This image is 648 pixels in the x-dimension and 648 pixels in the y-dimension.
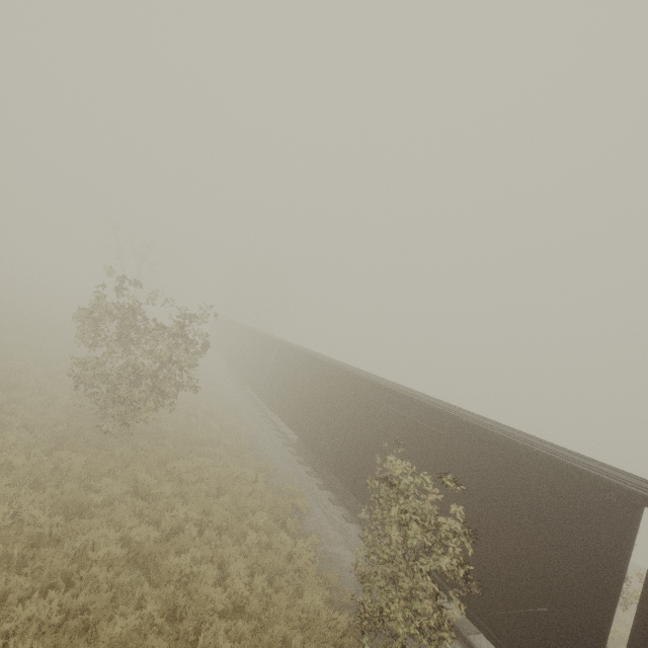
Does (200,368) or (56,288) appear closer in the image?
(200,368)

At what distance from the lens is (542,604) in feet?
19.0

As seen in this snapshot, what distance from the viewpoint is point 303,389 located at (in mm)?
16031

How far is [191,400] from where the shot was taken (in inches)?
740

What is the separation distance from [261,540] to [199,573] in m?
2.40

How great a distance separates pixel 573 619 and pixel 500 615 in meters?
1.31

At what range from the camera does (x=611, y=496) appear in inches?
218

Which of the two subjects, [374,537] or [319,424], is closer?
[374,537]

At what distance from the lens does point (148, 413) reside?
1088 cm

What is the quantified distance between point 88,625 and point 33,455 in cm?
595

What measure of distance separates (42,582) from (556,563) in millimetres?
9144

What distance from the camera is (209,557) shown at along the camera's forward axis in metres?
7.81

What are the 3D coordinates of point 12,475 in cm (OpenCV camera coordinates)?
(-724, 352, 754)

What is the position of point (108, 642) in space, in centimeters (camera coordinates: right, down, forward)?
(-328, 485, 493)

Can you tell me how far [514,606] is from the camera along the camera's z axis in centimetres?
609

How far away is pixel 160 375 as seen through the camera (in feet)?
38.8

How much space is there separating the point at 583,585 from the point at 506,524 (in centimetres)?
140

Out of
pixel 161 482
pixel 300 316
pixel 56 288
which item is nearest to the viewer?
pixel 161 482

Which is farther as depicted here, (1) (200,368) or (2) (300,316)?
(2) (300,316)

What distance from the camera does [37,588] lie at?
5609mm

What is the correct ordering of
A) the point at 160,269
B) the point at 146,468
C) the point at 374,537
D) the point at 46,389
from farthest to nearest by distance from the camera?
the point at 160,269, the point at 46,389, the point at 146,468, the point at 374,537

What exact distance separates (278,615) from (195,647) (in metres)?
1.67
